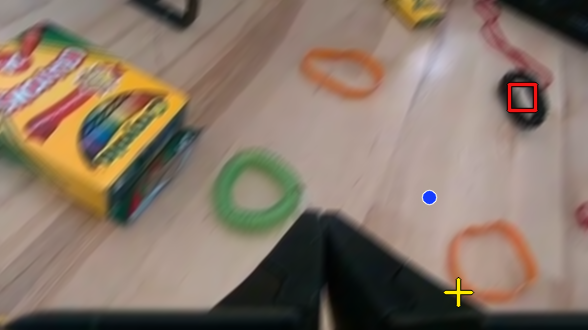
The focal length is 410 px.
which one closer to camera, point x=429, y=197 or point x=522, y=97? point x=429, y=197
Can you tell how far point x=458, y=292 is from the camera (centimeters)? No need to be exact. 24
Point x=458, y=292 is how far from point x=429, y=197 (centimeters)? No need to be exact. 6
